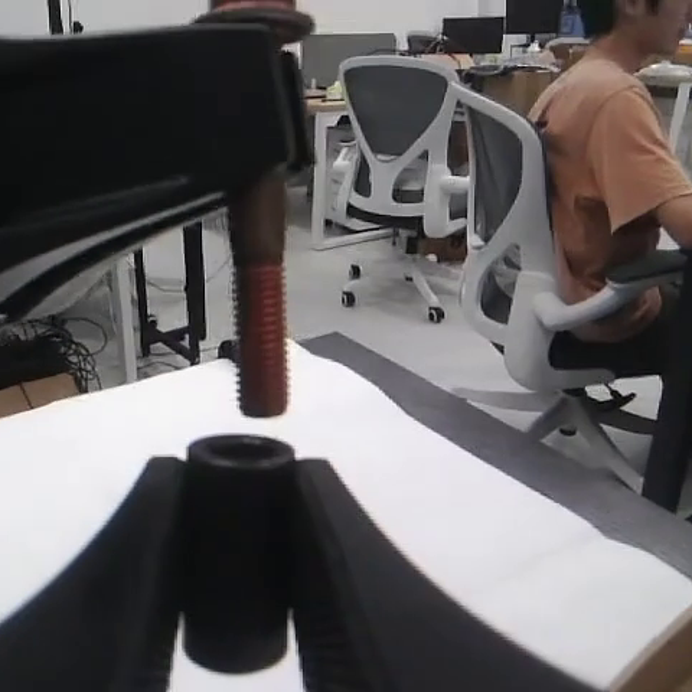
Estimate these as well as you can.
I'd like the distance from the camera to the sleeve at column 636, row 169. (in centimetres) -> 125.3 centimetres
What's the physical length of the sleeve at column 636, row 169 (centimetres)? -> 21.7 centimetres
